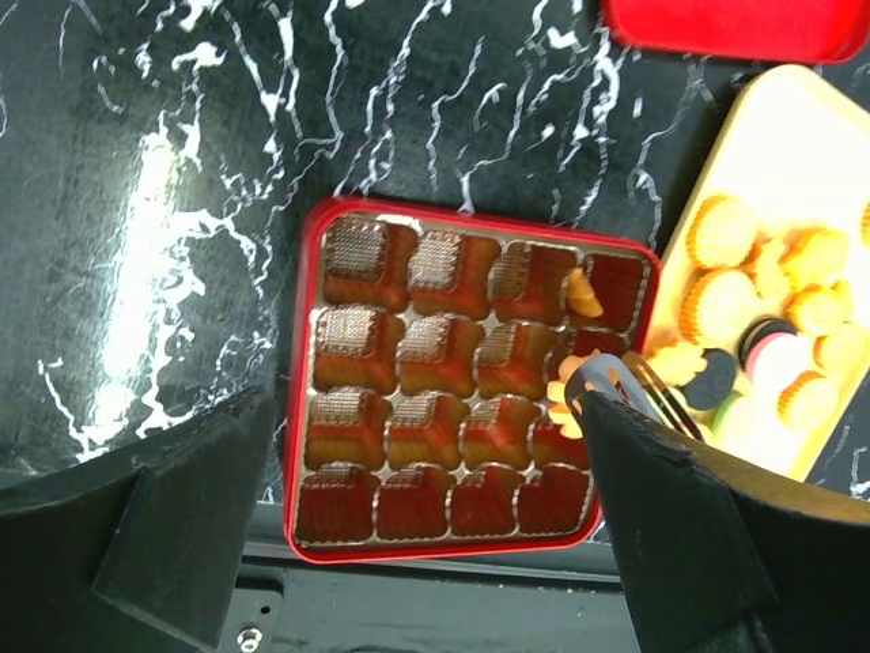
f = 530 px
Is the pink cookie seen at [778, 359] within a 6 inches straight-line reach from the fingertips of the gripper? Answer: no
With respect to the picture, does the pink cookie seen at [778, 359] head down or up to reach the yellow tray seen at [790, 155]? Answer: up
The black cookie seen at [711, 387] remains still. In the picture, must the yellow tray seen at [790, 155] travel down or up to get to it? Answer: down
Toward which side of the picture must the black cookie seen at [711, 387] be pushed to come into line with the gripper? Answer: left
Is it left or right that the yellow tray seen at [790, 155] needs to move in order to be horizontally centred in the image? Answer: left
